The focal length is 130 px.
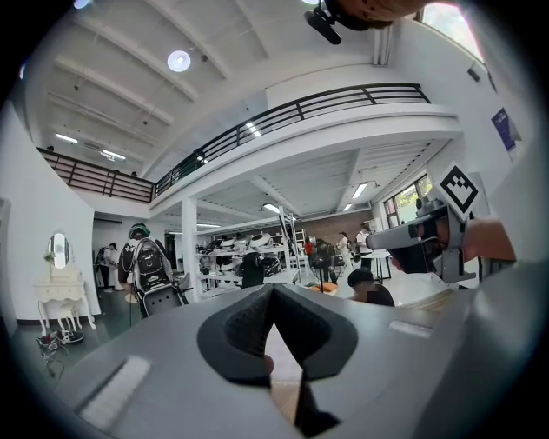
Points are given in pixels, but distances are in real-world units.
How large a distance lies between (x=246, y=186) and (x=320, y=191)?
2357 millimetres

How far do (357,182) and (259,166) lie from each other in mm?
3167

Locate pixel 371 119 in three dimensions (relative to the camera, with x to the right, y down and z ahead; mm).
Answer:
(1317, -1361, 1280)

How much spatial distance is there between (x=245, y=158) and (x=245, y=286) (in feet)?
6.159

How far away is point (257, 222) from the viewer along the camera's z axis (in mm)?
1869

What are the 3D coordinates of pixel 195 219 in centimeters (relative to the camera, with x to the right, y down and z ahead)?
(-171.3, 0.0, 257.8)

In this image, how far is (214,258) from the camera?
9.323ft

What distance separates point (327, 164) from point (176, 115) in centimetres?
569.6

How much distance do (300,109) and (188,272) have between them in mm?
3750

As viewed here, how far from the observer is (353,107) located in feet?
5.153

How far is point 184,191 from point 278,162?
218.1 centimetres

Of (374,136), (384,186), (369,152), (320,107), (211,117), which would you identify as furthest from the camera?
(384,186)

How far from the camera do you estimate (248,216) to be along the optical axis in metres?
5.428

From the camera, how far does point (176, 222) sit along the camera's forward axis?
460.3 centimetres

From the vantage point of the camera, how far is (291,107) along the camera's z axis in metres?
2.015

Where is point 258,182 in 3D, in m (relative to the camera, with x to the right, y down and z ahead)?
(-0.326, -0.744, 2.600)

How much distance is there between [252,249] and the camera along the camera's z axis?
1.900 metres

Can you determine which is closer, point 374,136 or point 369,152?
point 374,136

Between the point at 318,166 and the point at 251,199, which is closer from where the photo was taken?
the point at 318,166

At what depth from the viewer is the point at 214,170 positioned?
2208mm

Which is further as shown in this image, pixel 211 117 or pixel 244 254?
pixel 211 117

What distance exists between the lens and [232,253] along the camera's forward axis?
6.580 ft

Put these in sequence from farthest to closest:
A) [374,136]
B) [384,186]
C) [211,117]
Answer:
1. [384,186]
2. [211,117]
3. [374,136]
